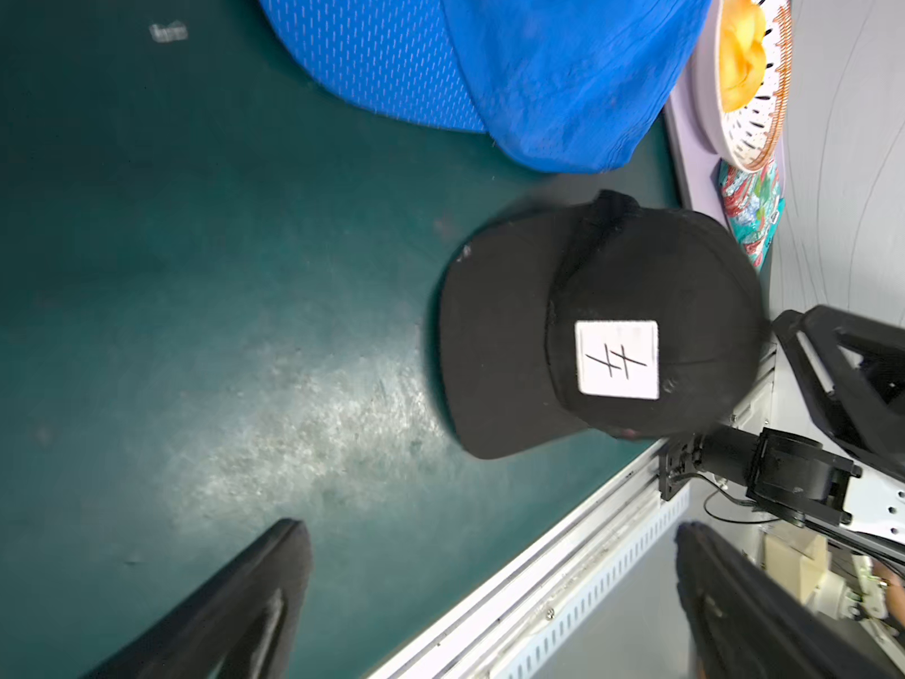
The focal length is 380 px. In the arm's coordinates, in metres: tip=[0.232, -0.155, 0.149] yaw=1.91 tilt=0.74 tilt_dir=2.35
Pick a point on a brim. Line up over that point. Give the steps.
Brim: at (495, 352)
Where the gripper would land: (320, 388)
Gap right in the image ≈ 0.108 m
Gap up in the image ≈ 0.005 m
Image right, in the arm's axes = (cos(yaw), sin(yaw)) = (cos(1.91), sin(1.91)) = (-0.333, 0.943)
Image up, in the arm's axes = (-sin(yaw), cos(yaw)) = (-0.943, -0.333)
Move = gap right × image right + gap up × image up = 0.108 × (-0.333, 0.943) + 0.005 × (-0.943, -0.333) = (-0.041, 0.100) m
New position = tip + move = (0.232, -0.155) + (-0.041, 0.100) = (0.191, -0.055) m
Length of the move = √((-0.041)² + 0.100²) = 0.108 m
Lined up before the move (within 0.02 m)? 0.108 ≥ 0.02, so no
